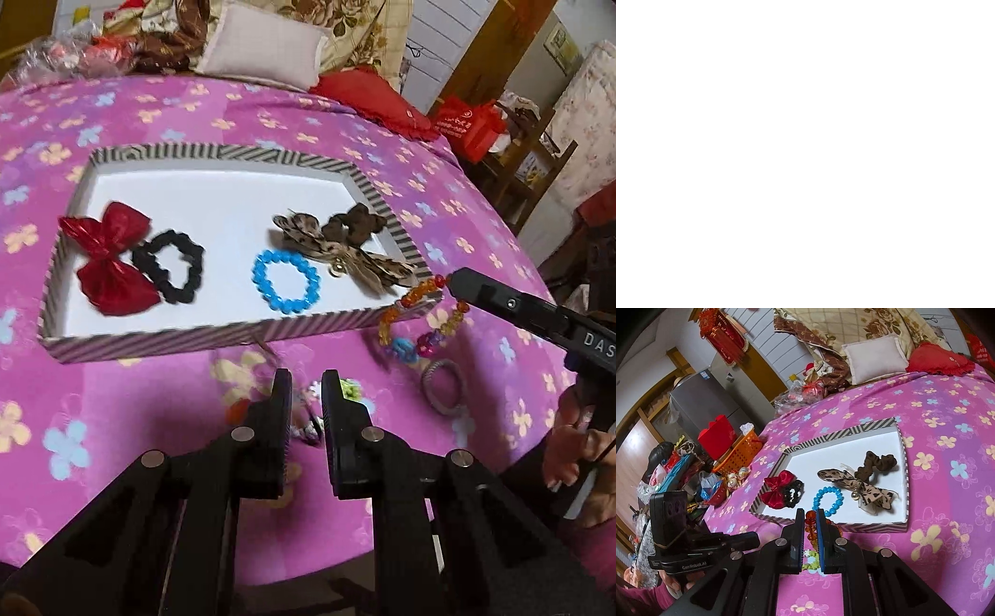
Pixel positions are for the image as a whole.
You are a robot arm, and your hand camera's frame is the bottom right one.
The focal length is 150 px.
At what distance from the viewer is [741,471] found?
594 mm

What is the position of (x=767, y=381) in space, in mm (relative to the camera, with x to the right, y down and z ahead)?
(-411, -1006, 1263)

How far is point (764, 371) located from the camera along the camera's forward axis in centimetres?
116.7

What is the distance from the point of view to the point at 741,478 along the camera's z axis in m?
0.597

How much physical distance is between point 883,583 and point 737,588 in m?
0.070

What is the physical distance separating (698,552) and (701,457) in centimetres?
136.0

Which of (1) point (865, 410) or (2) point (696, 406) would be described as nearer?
(1) point (865, 410)

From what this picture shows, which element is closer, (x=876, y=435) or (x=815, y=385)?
(x=876, y=435)

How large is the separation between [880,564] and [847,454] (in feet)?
0.918

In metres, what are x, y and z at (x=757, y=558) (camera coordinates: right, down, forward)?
(-0.026, 0.043, 0.065)

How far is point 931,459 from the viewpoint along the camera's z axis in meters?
0.179

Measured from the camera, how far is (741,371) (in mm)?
1247

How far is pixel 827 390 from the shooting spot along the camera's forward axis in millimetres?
899

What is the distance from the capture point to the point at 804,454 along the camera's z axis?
43.0cm

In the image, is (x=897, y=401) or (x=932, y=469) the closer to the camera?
(x=932, y=469)

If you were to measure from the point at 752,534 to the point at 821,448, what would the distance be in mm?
287

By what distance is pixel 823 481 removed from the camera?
0.304m
